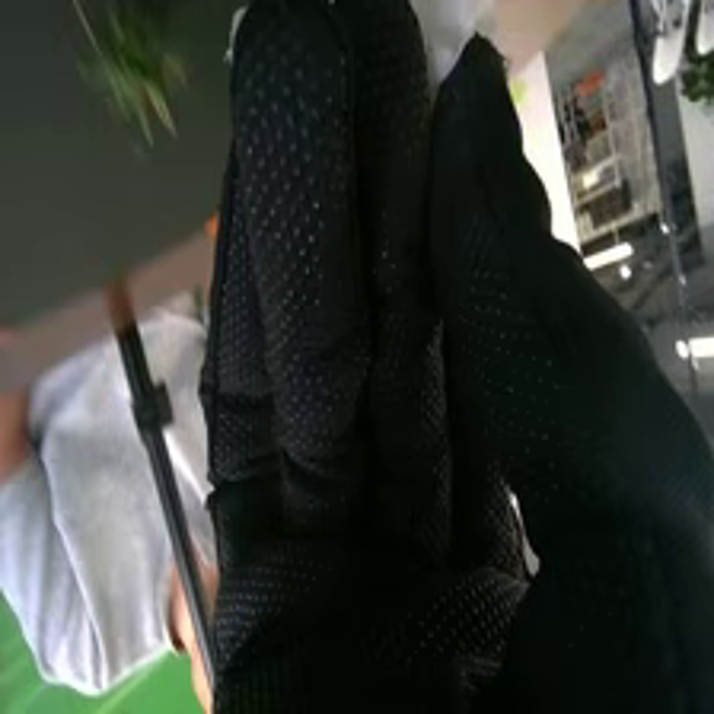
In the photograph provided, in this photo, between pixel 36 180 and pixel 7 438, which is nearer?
pixel 36 180

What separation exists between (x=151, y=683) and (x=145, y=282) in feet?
3.48

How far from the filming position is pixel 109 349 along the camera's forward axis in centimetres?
64.2

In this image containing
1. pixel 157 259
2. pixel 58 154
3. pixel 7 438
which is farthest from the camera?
pixel 7 438

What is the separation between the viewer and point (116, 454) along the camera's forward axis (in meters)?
0.64

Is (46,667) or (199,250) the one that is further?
(46,667)

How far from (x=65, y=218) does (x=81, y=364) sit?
0.55m

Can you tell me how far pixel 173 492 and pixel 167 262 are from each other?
0.17 meters

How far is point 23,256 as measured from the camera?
0.19 m

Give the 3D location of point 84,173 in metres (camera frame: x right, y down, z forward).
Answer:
(-0.131, -0.048, 0.169)

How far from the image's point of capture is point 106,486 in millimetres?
631

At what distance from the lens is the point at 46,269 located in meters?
0.21

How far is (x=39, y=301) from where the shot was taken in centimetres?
23.6

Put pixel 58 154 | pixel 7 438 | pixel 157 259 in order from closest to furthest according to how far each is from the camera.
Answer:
pixel 58 154
pixel 157 259
pixel 7 438

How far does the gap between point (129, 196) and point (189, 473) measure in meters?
0.54

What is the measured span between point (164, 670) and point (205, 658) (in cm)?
88.1

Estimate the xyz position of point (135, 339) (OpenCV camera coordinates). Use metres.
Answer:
(-0.250, -0.009, 0.397)

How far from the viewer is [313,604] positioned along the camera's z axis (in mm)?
75

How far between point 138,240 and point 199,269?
13.7 cm

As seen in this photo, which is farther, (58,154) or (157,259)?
(157,259)

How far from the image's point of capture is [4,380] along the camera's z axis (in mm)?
308

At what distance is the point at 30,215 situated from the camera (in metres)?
0.17

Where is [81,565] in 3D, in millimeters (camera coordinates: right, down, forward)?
(-475, 202, 607)
